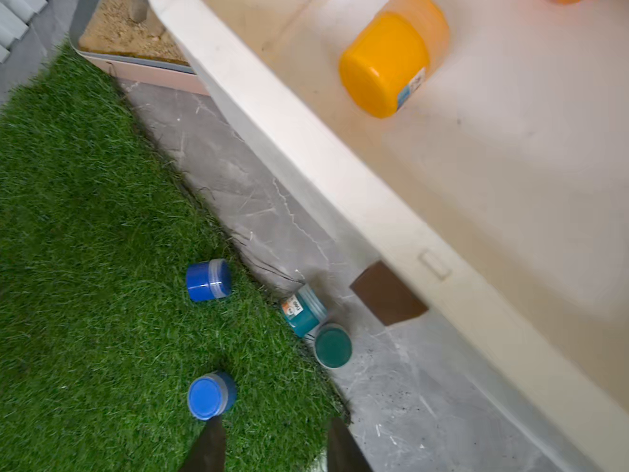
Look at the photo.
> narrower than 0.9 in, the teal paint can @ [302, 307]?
No
